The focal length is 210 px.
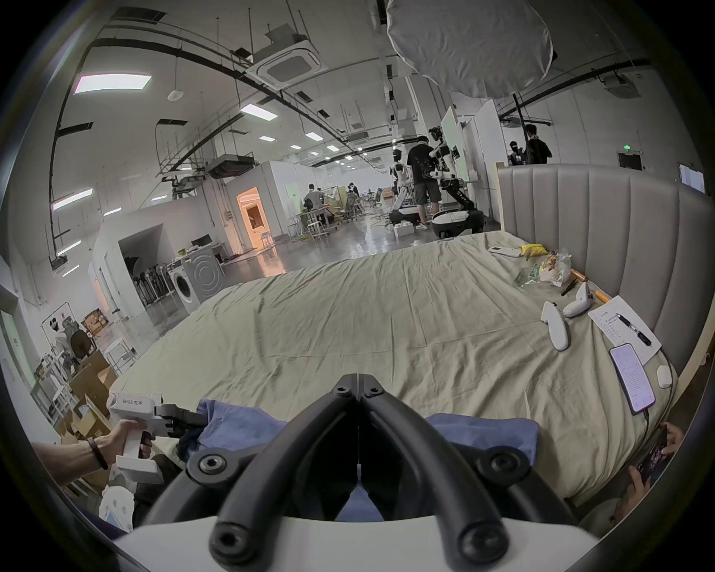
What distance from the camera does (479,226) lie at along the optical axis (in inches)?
93.52

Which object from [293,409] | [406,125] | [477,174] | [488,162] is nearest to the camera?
[293,409]

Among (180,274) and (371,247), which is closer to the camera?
(180,274)

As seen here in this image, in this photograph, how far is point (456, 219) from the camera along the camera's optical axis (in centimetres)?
240.6

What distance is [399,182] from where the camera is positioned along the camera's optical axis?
3686mm

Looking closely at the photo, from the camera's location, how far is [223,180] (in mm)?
6313

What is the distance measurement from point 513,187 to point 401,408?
109.5cm

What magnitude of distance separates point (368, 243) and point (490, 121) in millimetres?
2746

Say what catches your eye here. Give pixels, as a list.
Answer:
- pen [643, 338]
- padded headboard [603, 241]
- phone [633, 377]

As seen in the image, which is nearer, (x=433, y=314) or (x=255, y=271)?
(x=433, y=314)

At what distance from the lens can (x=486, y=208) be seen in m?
3.028

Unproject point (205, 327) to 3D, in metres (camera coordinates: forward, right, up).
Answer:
(0.816, -0.719, -0.196)

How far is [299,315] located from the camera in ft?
2.337

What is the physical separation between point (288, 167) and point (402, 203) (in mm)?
5265

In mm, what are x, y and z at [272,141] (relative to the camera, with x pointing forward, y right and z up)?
(6160, -3110, 5286)

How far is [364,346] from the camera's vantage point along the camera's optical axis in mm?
491

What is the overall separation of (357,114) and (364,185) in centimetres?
283.5

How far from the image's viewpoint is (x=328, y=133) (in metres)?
6.247
